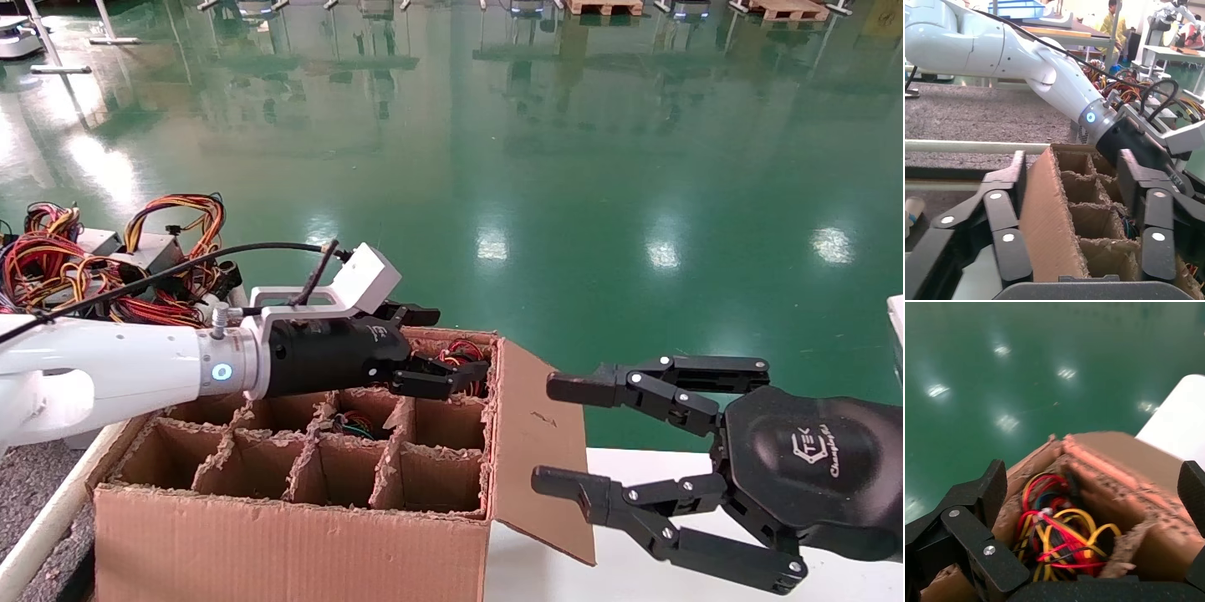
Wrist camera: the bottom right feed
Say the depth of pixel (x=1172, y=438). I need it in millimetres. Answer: around 612 mm
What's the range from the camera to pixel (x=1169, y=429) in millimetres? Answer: around 630 mm
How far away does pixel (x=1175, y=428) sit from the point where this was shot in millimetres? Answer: around 633 mm
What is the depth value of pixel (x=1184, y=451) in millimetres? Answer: around 591 mm
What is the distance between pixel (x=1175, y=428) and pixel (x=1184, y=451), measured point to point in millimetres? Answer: around 70 mm
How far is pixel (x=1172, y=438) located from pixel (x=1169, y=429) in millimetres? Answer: around 30 mm
